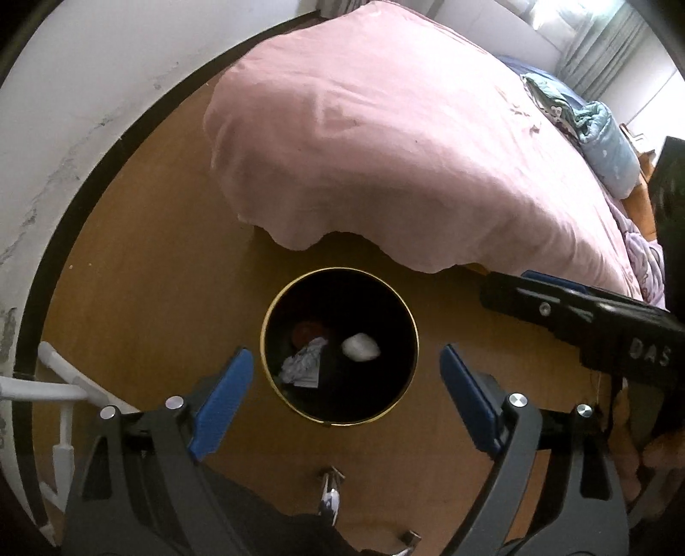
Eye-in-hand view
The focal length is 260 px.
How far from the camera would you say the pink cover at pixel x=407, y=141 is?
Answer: 30.3cm
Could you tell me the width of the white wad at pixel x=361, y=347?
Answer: 6.9cm
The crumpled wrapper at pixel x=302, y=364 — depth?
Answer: 47.9cm
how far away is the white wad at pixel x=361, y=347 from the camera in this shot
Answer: 52.2cm
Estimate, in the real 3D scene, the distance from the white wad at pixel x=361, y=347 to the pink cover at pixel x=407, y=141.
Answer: 38.9cm
